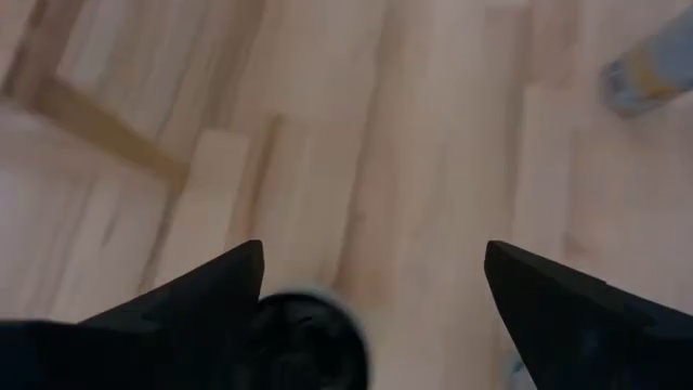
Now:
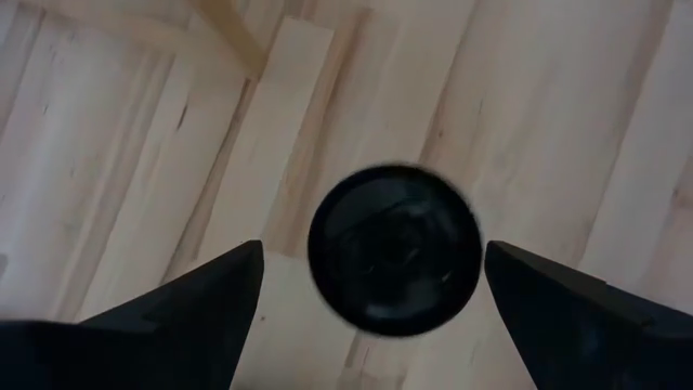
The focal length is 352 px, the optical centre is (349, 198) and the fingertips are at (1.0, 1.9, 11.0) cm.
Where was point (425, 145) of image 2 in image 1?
[346, 230]
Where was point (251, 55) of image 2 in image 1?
[172, 172]
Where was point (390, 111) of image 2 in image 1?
[310, 202]
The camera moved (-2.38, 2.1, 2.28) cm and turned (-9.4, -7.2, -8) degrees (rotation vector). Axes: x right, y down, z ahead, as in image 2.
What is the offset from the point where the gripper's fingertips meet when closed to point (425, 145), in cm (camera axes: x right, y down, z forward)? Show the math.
In image 1: (346, 230)
Lens distortion: small
Corrected for the turn = (346, 230) rotated by (9.4, 7.2, 8) degrees = (390, 175)
Shift in x = 390 − 425 = -35 px
Pixels from centre = 390 − 349 = 41 px
Depth = (focal length × move right − pixels from centre × move ahead) / shift = (352 × (-2.38) − 41 × 2.28) / (-35) = (-837.76 − 93.48) / (-35) = -931.24 / (-35) = 26.6 cm
Right of the camera = (x − centre x) × depth / focal length = (425 − 349) × 26.6 / 352 = 5.7 cm
Down from the camera = (y − centre y) × depth / focal length = (145 − 198) × 26.6 / 352 = -4.0 cm
From the fingertips = (right, down, depth) − fingertips = (5.7, -4.0, 26.6) − (1.0, 1.9, 11.0) = (4.7, -5.9, 15.6) cm
Between the fingers? no
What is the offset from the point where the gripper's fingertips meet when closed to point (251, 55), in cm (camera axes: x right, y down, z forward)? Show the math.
In image 1: (172, 172)
Lens distortion: small
Corrected for the turn = (172, 172) rotated by (9.4, 7.2, 8) degrees = (229, 95)
Shift in y = 95 − 55 = 40 px
Pixels from centre = 95 − 198 = -103 px
Depth = (focal length × move down − pixels from centre × move ahead) / shift = (352 × 2.1 − (-103) × 2.28) / 40 = (739.2 − (-234.84)) / 40 = 974.04 / 40 = 24.4 cm
Right of the camera = (x − centre x) × depth / focal length = (251 − 349) × 24.4 / 352 = -6.8 cm
Down from the camera = (y − centre y) × depth / focal length = (55 − 198) × 24.4 / 352 = -9.9 cm
From the fingertips = (right, down, depth) − fingertips = (-6.8, -9.9, 24.4) − (1.0, 1.9, 11.0) = (-7.8, -11.8, 13.4) cm
Between the fingers? no
